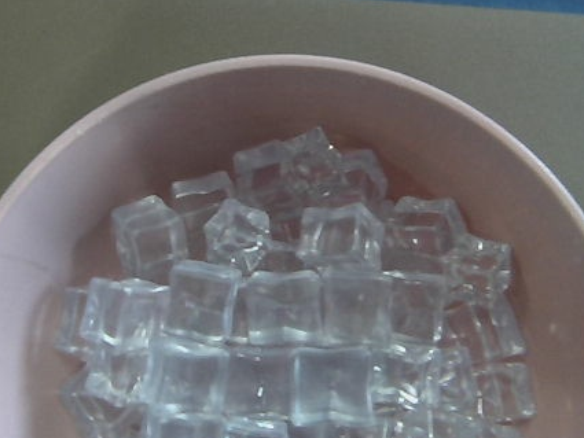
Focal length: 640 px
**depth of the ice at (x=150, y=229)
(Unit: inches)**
9.2

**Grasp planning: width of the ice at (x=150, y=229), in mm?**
25

